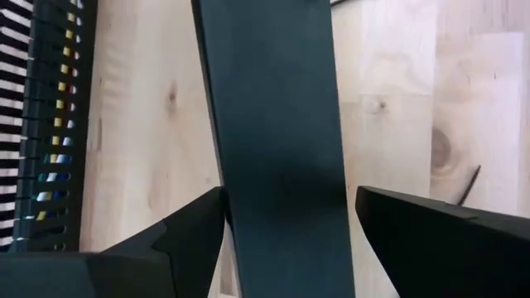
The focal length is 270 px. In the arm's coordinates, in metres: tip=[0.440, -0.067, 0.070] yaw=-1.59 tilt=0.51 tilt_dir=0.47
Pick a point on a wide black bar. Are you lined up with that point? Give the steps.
Wide black bar: at (266, 40)
Going straight down, the gripper lands at: (291, 196)
Offset right in the image ≈ -0.005 m
Offset up in the image ≈ 0.055 m
Image right, in the arm's axes = (cos(yaw), sin(yaw)) = (cos(-1.59), sin(-1.59)) = (-0.019, -1.000)
Image up, in the arm's axes = (-sin(yaw), cos(yaw)) = (1.000, -0.019)
Move = offset right × image right + offset up × image up = -0.005 × (-0.019, -1.000) + 0.055 × (1.000, -0.019) = (0.055, 0.004) m
New position = tip + move = (0.440, -0.067) + (0.055, 0.004) = (0.495, -0.063) m
Distance to move = √(0.055² + 0.004²) = 0.055 m
Lined up (within 0.02 m)? 0.055 ≥ 0.02, so no
